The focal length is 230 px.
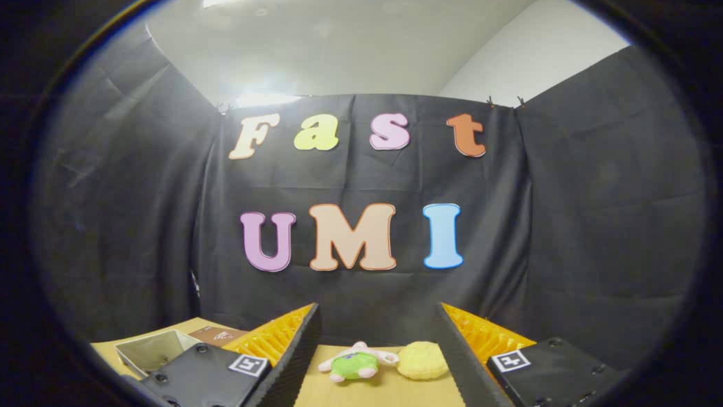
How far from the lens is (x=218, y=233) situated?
41.39 inches

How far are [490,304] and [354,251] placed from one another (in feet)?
2.222

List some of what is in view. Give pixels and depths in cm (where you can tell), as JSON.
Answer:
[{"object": "grey open-topped box", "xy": [154, 351]}, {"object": "yellow round plush", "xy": [422, 362], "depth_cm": 45.5}]

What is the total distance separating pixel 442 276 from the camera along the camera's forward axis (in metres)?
0.894

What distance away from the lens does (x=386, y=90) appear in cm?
267.9

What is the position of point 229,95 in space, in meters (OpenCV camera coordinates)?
(-1.907, -1.788, 2.484)

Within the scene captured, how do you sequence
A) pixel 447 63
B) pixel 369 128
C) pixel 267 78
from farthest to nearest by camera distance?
pixel 267 78, pixel 447 63, pixel 369 128

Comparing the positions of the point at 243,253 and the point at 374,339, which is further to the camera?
the point at 243,253

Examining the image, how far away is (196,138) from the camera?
1.033 meters

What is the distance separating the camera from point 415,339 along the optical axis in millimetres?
818

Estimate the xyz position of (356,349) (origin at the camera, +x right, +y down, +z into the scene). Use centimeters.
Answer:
(-2.5, 47.3, 52.1)

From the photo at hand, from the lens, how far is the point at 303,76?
2.374 meters

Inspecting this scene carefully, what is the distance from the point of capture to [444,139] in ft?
3.596

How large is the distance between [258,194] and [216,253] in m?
0.438

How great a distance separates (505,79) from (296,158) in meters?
1.653

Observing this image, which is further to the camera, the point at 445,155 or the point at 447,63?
the point at 447,63

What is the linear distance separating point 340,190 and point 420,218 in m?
0.399

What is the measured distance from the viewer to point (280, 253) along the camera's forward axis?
1.015 metres
